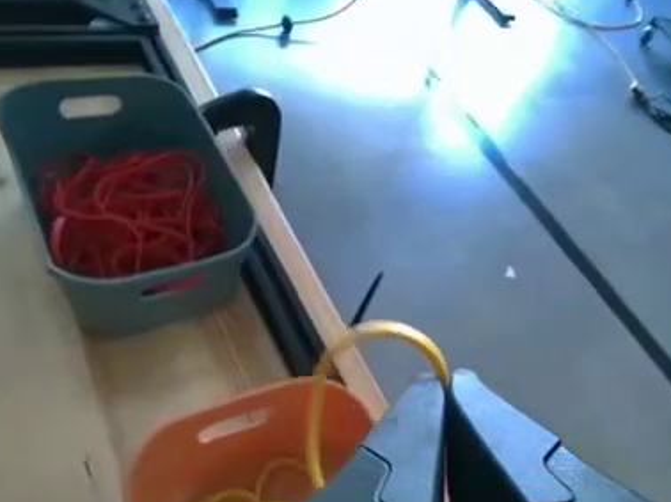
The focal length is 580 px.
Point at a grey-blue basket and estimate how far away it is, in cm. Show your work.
Position in the image: (134, 227)
Edge pixels: (39, 225), (224, 161)
Size in the image = √((224 - 39)² + (225 - 161)²) = 196 px
Physical size ≈ 10.3 cm
Distance from the camera = focal length × physical size / size in the image = 580 × 10.3 / 196 = 30.5 cm
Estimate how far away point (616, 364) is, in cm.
159.9
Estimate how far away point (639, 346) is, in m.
1.67
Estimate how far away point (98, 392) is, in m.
0.29
